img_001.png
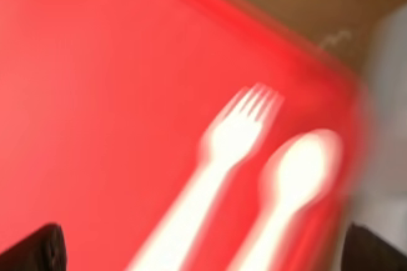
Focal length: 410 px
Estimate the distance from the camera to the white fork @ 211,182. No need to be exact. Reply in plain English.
Seen from the camera, the white fork @ 211,182 lies at a depth of 0.27 metres.
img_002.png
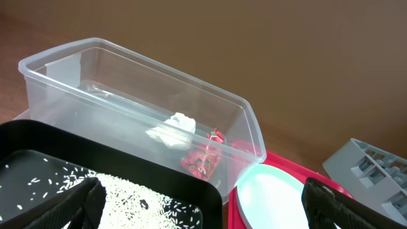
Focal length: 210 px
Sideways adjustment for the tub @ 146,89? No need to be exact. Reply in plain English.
Measured left/right from the fingertips, the tub @ 146,89 sits 0.12 metres left.
